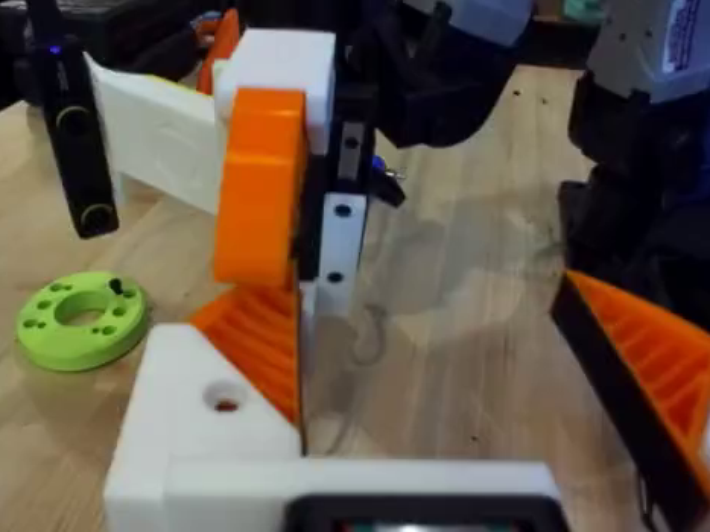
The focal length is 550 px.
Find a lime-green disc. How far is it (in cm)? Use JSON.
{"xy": [72, 344], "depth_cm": 37.0}
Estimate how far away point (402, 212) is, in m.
0.535
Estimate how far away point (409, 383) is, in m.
0.366
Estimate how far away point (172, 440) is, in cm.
12.0
